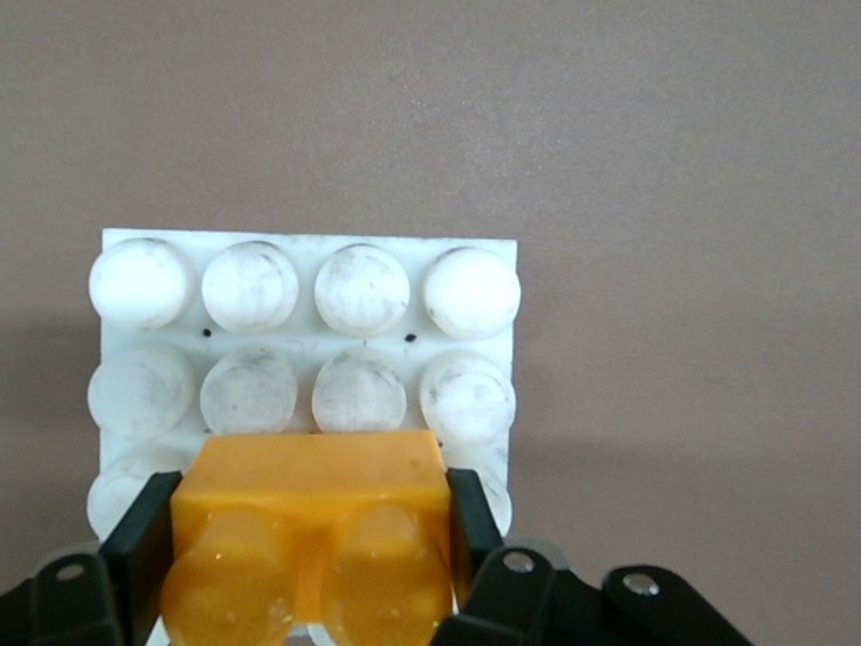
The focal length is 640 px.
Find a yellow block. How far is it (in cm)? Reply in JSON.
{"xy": [304, 529], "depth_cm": 12.6}
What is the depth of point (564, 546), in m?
0.210
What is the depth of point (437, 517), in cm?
12.9
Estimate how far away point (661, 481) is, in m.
0.209
